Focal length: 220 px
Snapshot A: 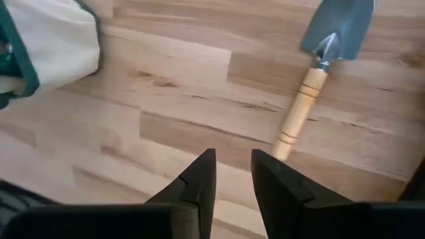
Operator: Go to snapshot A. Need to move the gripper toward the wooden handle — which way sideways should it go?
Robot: right
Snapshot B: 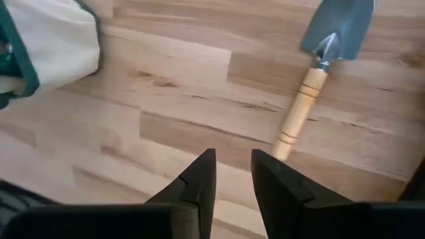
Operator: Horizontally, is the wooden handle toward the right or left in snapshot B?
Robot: right
